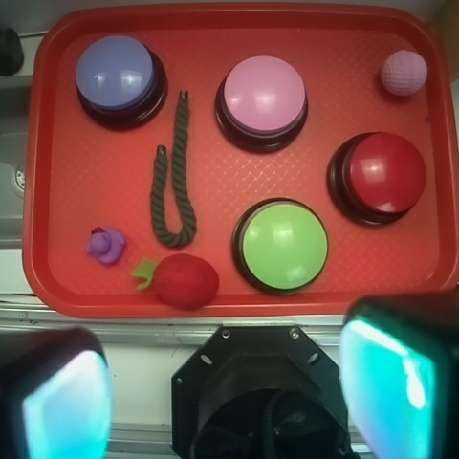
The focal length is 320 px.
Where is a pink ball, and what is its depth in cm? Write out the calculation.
Pixel: (404, 71)
Edges: (404, 50), (404, 95)
Span in the image = 95 - 50 = 45 px
Actual span ≈ 4.2 cm
Distance = focal length * actual span / span in the image = 320 * 4.2 / 45 = 29.9 cm
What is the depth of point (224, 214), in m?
0.296
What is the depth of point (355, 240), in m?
0.296
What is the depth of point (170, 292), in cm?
26.0
